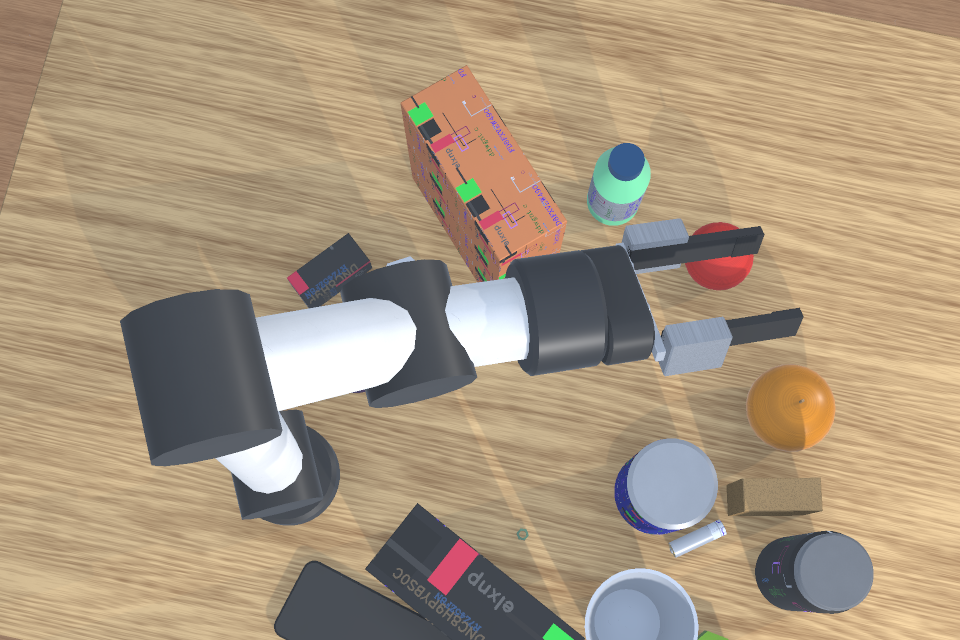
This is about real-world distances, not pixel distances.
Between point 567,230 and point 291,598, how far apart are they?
1.365 ft

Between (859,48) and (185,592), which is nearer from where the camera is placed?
(185,592)

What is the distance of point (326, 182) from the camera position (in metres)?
1.209

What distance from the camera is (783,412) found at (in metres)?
1.096

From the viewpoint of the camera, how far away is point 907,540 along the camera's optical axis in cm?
114.2

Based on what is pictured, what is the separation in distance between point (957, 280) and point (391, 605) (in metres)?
0.596

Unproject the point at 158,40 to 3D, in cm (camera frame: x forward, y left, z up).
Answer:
(123.8, 30.9, 26.9)

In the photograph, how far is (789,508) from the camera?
1074 mm

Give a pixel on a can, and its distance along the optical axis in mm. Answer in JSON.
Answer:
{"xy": [666, 487], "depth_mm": 1042}

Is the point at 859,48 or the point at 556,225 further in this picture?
the point at 859,48

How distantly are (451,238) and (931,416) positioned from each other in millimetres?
465

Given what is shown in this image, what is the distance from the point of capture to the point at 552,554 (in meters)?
1.139

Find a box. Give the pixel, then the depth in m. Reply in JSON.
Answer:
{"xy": [460, 586], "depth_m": 0.932}

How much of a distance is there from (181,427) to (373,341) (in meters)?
0.141

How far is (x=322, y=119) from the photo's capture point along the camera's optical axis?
122.2cm

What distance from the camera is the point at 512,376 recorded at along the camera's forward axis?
117.2cm

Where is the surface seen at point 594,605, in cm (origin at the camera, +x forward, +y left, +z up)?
(106.1, -9.4, -23.5)

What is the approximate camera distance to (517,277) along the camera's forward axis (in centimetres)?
79.0

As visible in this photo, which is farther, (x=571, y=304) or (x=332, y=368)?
(x=571, y=304)
